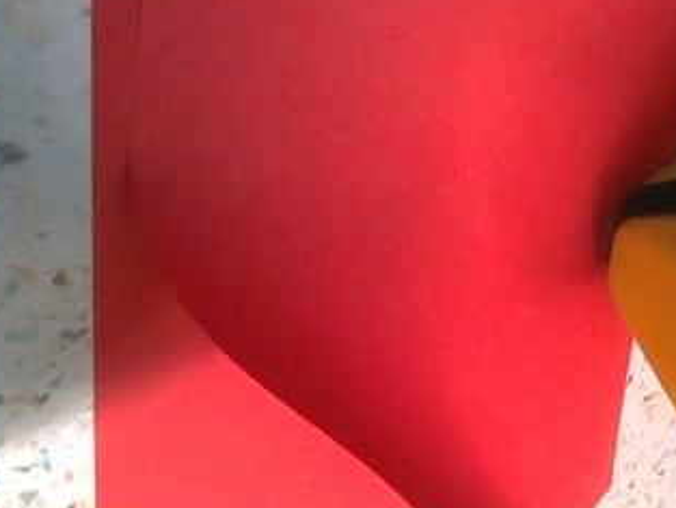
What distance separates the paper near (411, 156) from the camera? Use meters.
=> 0.117 m
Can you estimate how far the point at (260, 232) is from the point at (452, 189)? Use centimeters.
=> 3.0 cm
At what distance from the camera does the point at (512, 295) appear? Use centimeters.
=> 13.5 cm
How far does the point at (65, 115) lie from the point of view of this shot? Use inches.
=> 3.8 in
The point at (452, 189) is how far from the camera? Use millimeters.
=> 122 mm
